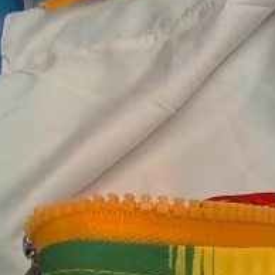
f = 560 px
[request] Am I right that pixel (x=132, y=23) is closer to the camera than the orange zipper teeth at (x=193, y=217), or not?
[reply] No
[request] How far from the camera would you say pixel (x=182, y=72) is? In cm, please.
[reply] 34.6
[request] Estimate, in the real 3D scene, the distance from pixel (x=132, y=23) to the orange zipper teeth at (x=193, y=217). In cm, please.
[reply] 26.8
[request] What distance is pixel (x=77, y=211) from the camera at? In cm, please.
[reply] 11.6
[request] Looking at this photo, what's the depth of pixel (x=251, y=37)? In cm, please.
[reply] 36.5
